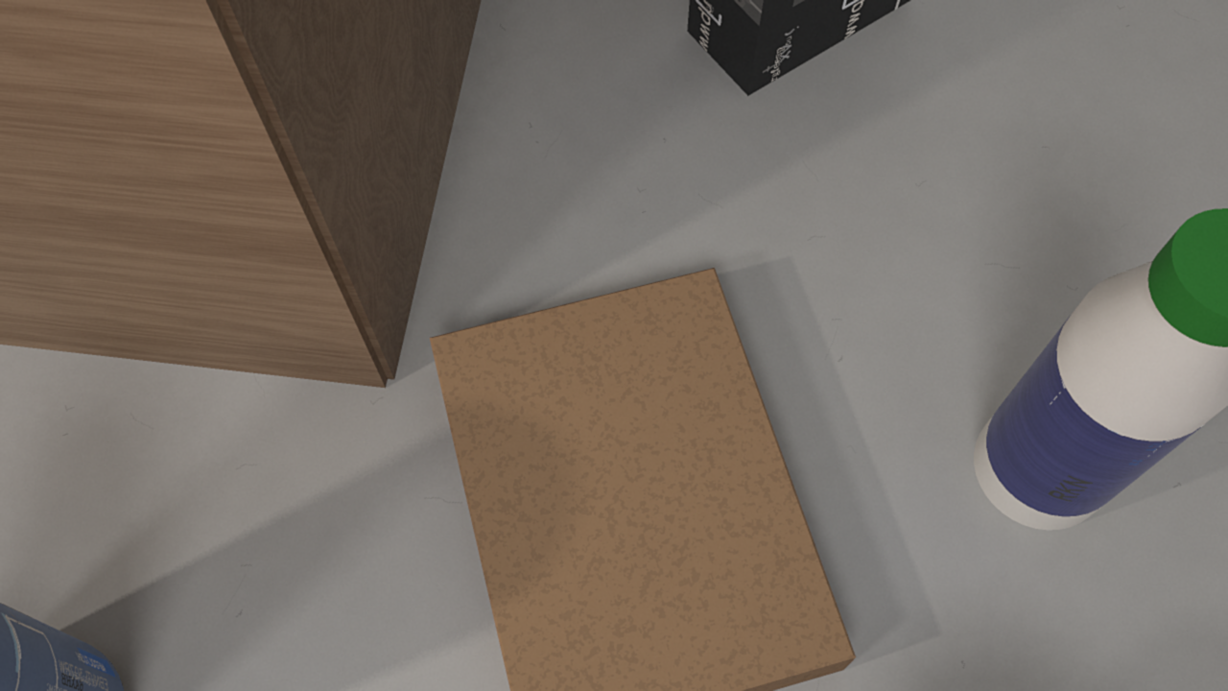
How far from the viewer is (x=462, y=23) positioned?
1.456 ft

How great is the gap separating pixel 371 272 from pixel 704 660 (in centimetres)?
15.6

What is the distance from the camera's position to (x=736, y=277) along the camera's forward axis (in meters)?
0.415

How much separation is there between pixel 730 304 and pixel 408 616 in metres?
0.156

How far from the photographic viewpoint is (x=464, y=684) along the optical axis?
353 millimetres

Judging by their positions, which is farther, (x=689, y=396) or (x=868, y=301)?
(x=868, y=301)

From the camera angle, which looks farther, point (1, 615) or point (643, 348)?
point (643, 348)

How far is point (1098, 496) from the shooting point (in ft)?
1.121

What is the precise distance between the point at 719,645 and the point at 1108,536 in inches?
5.47

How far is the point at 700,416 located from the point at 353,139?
0.453ft

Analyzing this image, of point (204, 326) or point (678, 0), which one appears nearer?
point (204, 326)

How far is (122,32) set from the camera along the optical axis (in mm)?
237

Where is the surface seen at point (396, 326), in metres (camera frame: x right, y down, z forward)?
(-0.075, -0.006, 0.393)

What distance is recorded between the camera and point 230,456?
38.6 centimetres

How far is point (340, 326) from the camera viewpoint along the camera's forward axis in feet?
1.166

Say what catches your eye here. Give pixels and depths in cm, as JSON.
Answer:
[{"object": "box", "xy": [635, 499], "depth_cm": 35.5}]

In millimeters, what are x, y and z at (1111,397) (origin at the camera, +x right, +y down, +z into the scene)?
(128, 13, 291)

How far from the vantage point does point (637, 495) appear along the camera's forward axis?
1.165 ft
